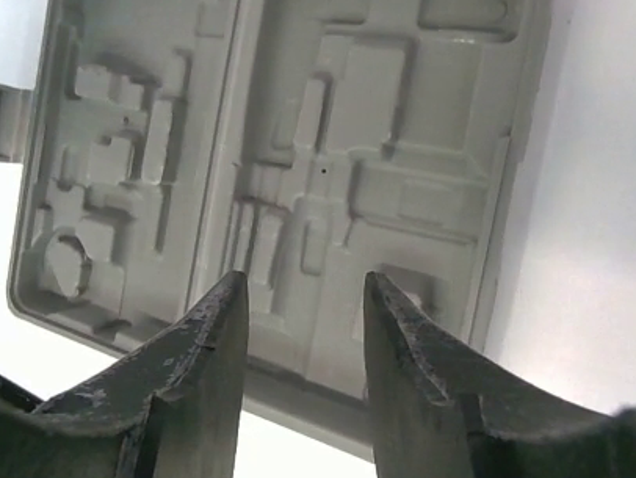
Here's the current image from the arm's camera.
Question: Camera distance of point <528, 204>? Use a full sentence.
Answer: From where the picture was taken, point <528, 204> is about 23.4 cm away.

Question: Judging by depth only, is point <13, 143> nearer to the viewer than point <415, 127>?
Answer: no

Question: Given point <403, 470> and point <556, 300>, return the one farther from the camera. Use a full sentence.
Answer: Checking point <403, 470> against point <556, 300>, the farther from the camera turns out to be point <556, 300>.

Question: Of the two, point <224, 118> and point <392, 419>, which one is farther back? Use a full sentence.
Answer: Comparing point <224, 118> with point <392, 419>, the object at greater depth is point <224, 118>.

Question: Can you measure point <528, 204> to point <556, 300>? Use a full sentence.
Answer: Going straight from point <528, 204> to point <556, 300> covers 3.7 cm.

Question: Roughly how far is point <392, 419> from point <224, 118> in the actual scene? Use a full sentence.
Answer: Measured point to point, point <392, 419> and point <224, 118> are 19.7 cm apart.

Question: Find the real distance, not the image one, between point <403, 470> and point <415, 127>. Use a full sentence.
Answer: From point <403, 470> to point <415, 127> it is 17.1 cm.

